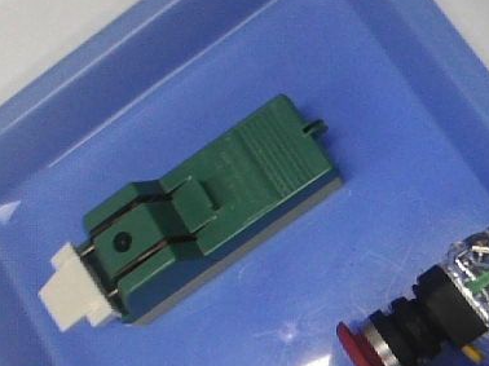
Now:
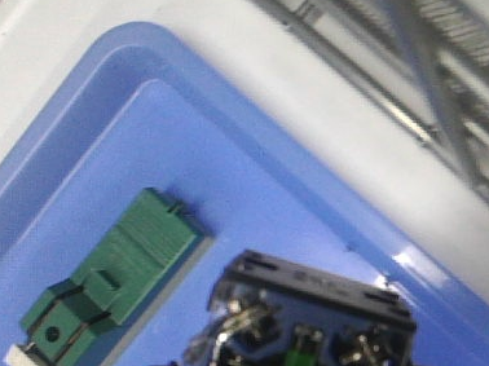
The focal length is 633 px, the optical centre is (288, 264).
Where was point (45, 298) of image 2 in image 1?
[126, 194]
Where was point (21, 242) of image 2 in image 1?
[103, 129]
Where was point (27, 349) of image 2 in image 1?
[84, 254]
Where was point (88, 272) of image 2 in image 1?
[184, 179]
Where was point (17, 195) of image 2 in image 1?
[118, 68]
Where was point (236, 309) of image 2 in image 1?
moved
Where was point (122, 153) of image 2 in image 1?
[255, 52]
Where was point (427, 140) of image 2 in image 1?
out of view
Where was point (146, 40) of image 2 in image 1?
out of view
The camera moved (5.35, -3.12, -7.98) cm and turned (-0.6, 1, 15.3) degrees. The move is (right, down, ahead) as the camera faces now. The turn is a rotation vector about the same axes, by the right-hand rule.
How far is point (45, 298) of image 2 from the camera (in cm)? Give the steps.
Match in image 1: (126, 194)
Lens distortion: small
Without the rotation = (126, 194) rotated by (0.6, -1, -15.3) degrees = (100, 234)
Shift in y = 234 - 298 = -64 px
Pixels from centre = 234 - 264 = -30 px
Depth = (focal length * move down - pixels from centre * move ahead) / shift = (633 * (-3.12) - (-30) * (-7.98)) / (-64) = (-1974.96 - 239.4) / (-64) = -2214.36 / (-64) = 34.6 cm
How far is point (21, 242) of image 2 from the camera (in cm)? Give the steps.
Match in image 1: (103, 129)
Lens distortion: small
Without the rotation = (103, 129) rotated by (0.6, -1, -15.3) degrees = (60, 177)
Shift in y = 177 - 242 = -65 px
Pixels from centre = 177 - 264 = -87 px
Depth = (focal length * move down - pixels from centre * move ahead) / shift = (633 * (-3.12) - (-87) * (-7.98)) / (-65) = (-1974.96 - 694.26) / (-65) = -2669.22 / (-65) = 41.1 cm
